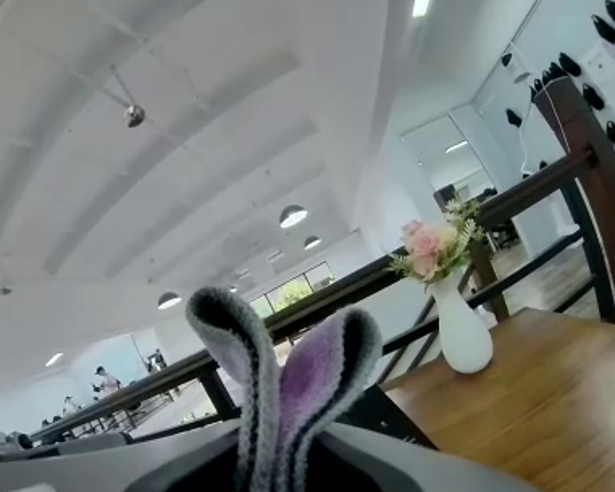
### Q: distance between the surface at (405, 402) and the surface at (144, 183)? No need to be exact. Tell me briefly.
Roughly 4.6 m in a straight line.

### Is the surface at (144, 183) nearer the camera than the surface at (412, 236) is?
no

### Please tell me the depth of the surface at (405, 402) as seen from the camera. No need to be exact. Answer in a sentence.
Its depth is about 0.5 m.

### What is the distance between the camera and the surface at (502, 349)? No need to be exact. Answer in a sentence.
It's roughly 0.5 m from the lens.

